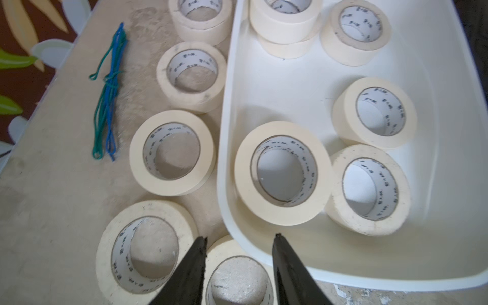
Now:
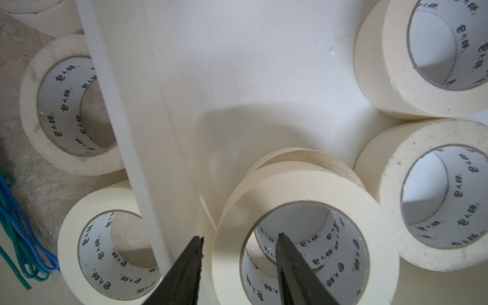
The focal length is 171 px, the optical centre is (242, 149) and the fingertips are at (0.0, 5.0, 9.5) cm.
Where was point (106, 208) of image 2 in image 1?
[178, 120]
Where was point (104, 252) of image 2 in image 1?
[152, 153]
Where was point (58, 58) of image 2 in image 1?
[191, 47]
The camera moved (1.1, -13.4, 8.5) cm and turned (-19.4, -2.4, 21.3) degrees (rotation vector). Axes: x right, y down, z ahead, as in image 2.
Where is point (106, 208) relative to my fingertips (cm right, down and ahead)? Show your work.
Same point in image 1: (178, 120)
Lens distortion: small
Corrected for the turn = (178, 120) rotated by (19.4, 2.4, -21.3) degrees = (162, 84)
Disparity in y = 84 - 208 = -124 px
Pixels from centre = 84 - 149 = -65 px
Depth = (focal length * move down - pixels from centre * move ahead) / disparity = (171 * (-13.4) - (-65) * 8.5) / (-124) = (-2291.4 - (-552.5)) / (-124) = -1738.9 / (-124) = 14.0 cm
Right of the camera ≈ -11.1 cm
Down from the camera ≈ 4.5 cm
Offset = (right, down, depth) - fingertips = (-11.1, 4.5, 14.0) - (0.0, 5.0, 9.5) = (-11.1, -0.5, 4.5) cm
Would closing now pinch that exact spot? no
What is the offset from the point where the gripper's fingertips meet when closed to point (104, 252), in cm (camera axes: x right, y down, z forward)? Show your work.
Same point in image 1: (152, 153)
Lens distortion: small
Corrected for the turn = (152, 153) rotated by (19.4, 2.4, -21.3) degrees = (156, 127)
Disparity in y = 127 - 252 = -125 px
Pixels from centre = 127 - 149 = -22 px
Depth = (focal length * move down - pixels from centre * move ahead) / disparity = (171 * (-13.4) - (-22) * 8.5) / (-125) = (-2291.4 - (-187)) / (-125) = -2104.4 / (-125) = 16.8 cm
Right of the camera ≈ -13.6 cm
Down from the camera ≈ 9.5 cm
Offset = (right, down, depth) - fingertips = (-13.6, 9.5, 16.8) - (0.0, 5.0, 9.5) = (-13.6, 4.5, 7.3) cm
Would closing now pinch that exact spot? no
